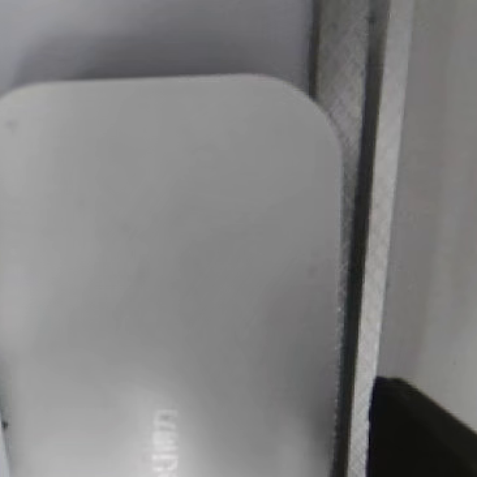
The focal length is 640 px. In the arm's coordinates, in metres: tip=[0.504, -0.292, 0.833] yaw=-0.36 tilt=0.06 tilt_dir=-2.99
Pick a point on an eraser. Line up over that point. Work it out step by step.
Eraser: at (159, 352)
Spot straight below the gripper: (175, 423)
Offset right in the picture: about -0.003 m
Offset up in the picture: about 0.015 m
Picture right, in the arm's axes = (cos(yaw), sin(yaw)) = (cos(-0.36), sin(-0.36)) = (0.936, -0.352)
Picture up, in the arm's axes = (-sin(yaw), cos(yaw)) = (0.352, 0.936)
Move = offset right * picture right + offset up * picture up = -0.003 * (0.936, -0.352) + 0.015 * (0.352, 0.936) = (0.002, 0.015) m
Target = tip + move = (0.504, -0.292) + (0.002, 0.015) = (0.506, -0.277) m
Distance to move = sqrt(0.002^2 + 0.015^2) = 0.015 m
Lined up to begin with (within 0.02 m)? 0.015 < 0.02, so yes
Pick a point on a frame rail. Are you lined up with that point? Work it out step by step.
Frame rail: at (360, 196)
Spot straight below the gripper: (175, 423)
Offset right in the picture: about 0.037 m
Offset up in the picture: about 0.035 m
Picture right, in the arm's axes = (cos(yaw), sin(yaw)) = (cos(-0.36), sin(-0.36)) = (0.936, -0.352)
Picture up, in the arm's axes = (-sin(yaw), cos(yaw)) = (0.352, 0.936)
Move = offset right * picture right + offset up * picture up = 0.037 * (0.936, -0.352) + 0.035 * (0.352, 0.936) = (0.047, 0.020) m
Target = tip + move = (0.504, -0.292) + (0.047, 0.020) = (0.551, -0.272) m
Distance to move = sqrt(0.047^2 + 0.020^2) = 0.051 m
Lined up (within 0.02 m)? 0.051 >= 0.02, so no
